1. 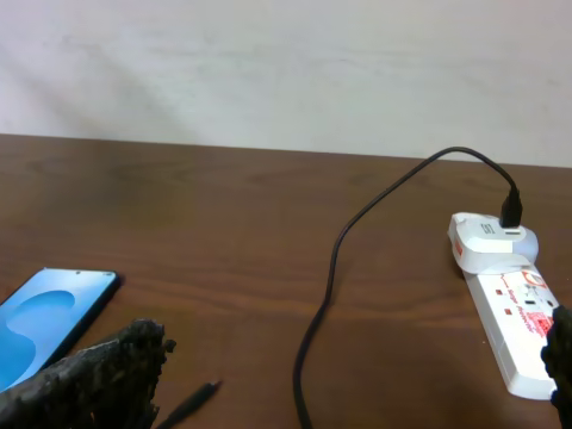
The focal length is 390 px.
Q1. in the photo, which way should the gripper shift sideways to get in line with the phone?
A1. Left

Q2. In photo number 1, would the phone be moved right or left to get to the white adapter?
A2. Right

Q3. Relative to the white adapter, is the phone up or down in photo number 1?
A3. Down

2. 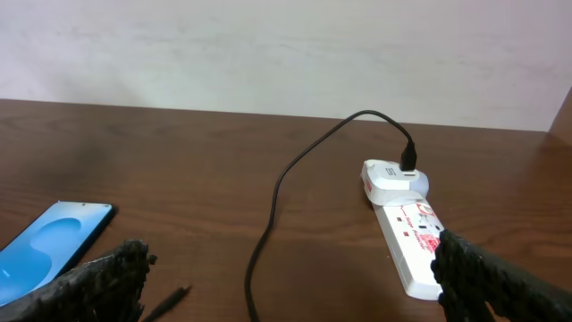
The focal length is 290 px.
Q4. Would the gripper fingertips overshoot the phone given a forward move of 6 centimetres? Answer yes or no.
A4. No

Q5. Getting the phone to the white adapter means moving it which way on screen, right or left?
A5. Right

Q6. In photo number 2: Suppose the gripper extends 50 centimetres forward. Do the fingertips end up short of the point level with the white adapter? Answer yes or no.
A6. No

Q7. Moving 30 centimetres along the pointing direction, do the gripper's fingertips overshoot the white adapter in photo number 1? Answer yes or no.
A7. Yes

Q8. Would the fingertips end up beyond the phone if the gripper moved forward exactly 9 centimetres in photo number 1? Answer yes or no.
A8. No

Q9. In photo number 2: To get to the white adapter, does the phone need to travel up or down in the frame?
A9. Up

